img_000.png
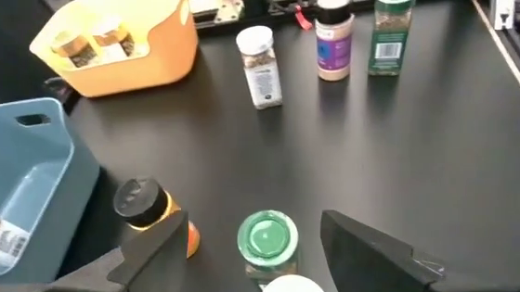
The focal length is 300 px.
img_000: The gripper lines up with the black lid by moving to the left.
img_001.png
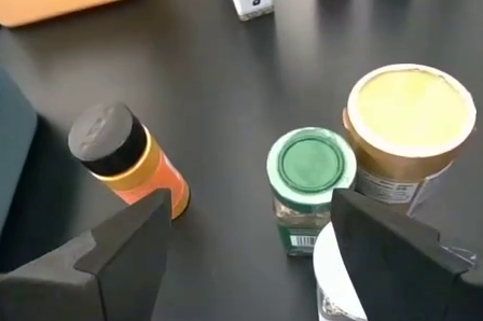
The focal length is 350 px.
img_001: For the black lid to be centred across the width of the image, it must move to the right.
